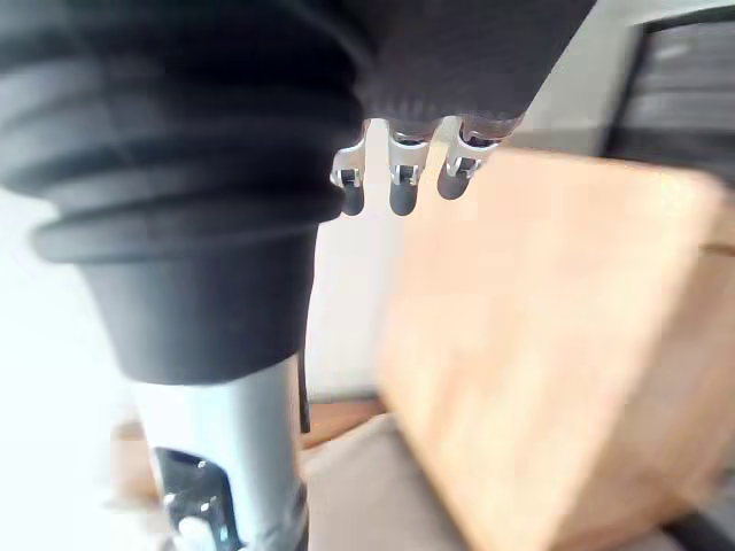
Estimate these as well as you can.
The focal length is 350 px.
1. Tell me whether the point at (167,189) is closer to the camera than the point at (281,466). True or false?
True
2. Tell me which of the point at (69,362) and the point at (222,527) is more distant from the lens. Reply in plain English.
The point at (69,362) is further.
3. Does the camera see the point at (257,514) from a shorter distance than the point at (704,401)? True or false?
True
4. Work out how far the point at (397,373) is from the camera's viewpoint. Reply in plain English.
Depth: 56.7 cm.
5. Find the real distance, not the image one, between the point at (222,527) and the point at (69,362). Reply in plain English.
I'd say 58.3 cm.
